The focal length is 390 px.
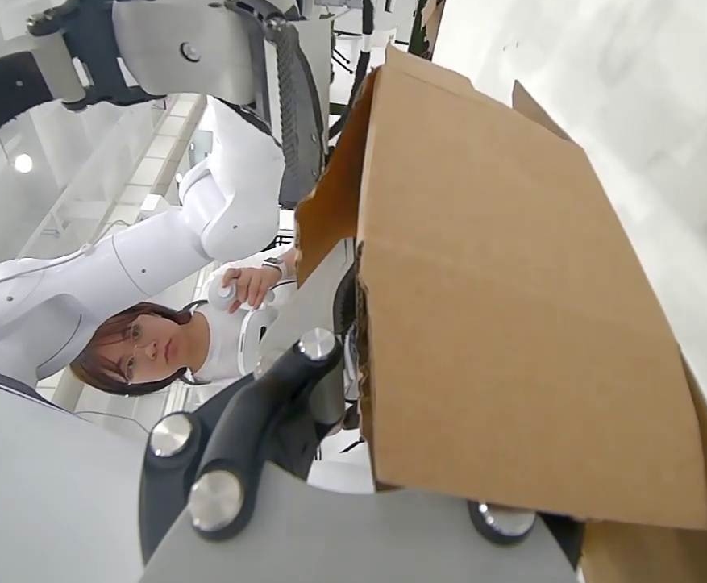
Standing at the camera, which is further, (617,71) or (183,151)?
(183,151)

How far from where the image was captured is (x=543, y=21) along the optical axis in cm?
26.6

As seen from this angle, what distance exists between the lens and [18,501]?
0.315m

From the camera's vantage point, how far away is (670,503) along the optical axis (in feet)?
0.230

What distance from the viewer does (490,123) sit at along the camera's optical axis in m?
0.122

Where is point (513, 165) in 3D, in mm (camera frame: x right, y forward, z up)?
(48, 110, 38)

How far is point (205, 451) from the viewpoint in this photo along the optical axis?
7.6cm

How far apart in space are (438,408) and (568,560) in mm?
30

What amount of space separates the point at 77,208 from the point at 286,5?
5.738 metres

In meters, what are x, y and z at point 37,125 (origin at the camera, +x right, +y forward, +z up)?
(-3.465, 3.987, 1.782)

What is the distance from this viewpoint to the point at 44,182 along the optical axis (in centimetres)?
423.2

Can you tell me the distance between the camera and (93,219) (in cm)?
486.8

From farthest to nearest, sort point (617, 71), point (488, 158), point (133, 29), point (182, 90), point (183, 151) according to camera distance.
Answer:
point (183, 151), point (617, 71), point (182, 90), point (133, 29), point (488, 158)

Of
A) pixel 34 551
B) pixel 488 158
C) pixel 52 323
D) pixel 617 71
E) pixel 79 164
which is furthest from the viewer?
pixel 79 164

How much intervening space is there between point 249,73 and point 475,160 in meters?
0.103

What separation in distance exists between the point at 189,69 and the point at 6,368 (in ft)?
1.427

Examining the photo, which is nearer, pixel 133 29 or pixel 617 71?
pixel 133 29

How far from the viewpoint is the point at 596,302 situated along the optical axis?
0.285ft

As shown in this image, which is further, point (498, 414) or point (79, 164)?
point (79, 164)

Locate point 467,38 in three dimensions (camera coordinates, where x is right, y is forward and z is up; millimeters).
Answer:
(128, 389, 287)

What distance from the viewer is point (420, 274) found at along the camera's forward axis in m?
0.076

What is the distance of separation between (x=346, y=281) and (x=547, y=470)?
2.37 inches

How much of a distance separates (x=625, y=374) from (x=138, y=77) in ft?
0.659
